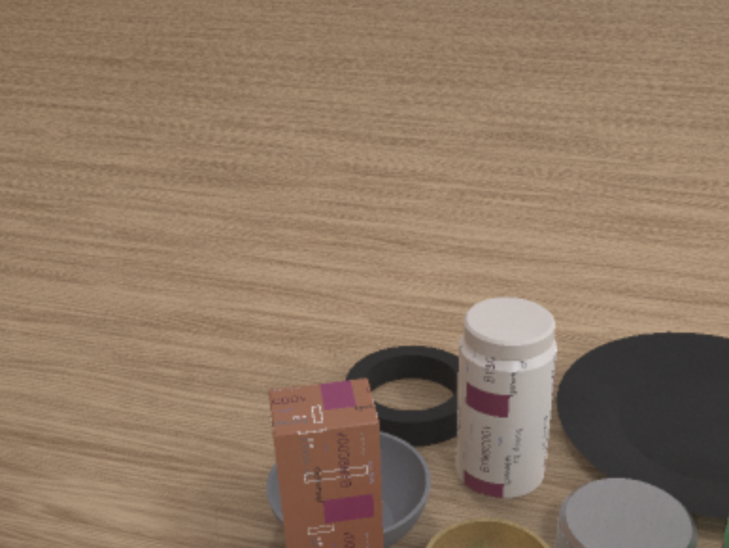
[request] Compared with the point at (372, 184), is the plate @ (678, 411) farther from the camera?
[reply] Nope.
[request] How far away does the point at (189, 53) sit from the point where this was shot?
[reply] Approx. 169.0 cm.
[request] Identify the one closer to the camera: the point at (452, 214) or the point at (116, 409).
[reply] The point at (116, 409).
